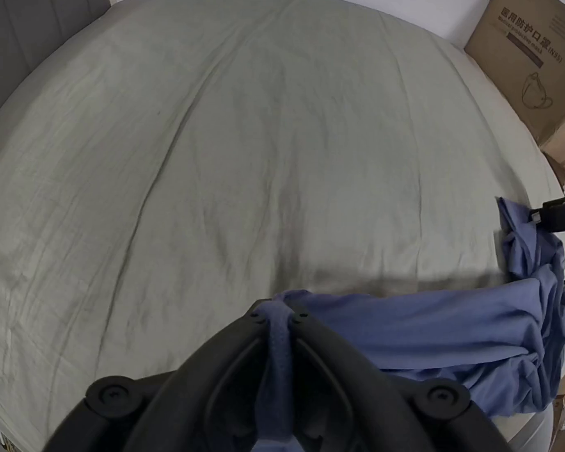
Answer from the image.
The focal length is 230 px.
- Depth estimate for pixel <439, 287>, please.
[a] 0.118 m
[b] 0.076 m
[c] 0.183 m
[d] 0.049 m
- c
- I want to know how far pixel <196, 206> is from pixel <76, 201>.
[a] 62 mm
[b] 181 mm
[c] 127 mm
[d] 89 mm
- c
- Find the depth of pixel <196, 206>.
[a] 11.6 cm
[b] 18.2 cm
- b
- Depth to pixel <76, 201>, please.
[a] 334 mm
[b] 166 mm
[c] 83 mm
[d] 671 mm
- b
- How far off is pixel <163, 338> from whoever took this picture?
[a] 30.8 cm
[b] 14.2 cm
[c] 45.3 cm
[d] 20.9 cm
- b
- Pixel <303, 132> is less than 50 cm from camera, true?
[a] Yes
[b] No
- a
